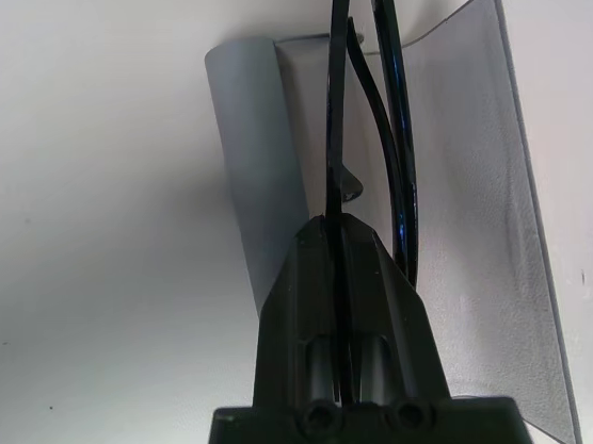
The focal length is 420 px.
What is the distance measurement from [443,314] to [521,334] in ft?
0.10

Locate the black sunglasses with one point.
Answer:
[372, 114]

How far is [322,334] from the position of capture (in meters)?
0.08

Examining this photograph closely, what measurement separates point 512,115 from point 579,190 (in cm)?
8.4

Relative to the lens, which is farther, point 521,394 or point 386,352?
point 521,394

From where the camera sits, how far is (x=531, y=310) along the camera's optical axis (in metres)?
0.14

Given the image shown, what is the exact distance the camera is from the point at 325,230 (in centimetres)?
11.8

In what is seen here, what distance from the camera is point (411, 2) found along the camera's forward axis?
17.1 cm

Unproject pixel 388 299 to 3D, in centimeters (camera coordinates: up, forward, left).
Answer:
(-1.7, 9.0, -2.0)

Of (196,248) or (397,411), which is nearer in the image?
(397,411)

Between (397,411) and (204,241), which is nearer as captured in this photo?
(397,411)

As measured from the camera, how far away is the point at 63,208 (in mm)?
139

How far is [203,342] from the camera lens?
14.9cm

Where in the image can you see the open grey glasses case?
[480, 222]

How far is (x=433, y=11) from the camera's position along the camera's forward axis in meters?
0.17

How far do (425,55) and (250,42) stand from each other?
0.251 feet

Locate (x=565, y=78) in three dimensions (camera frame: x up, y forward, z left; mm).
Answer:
(67, 190, -126)

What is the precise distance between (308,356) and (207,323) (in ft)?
0.26

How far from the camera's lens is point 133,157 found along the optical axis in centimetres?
14.5
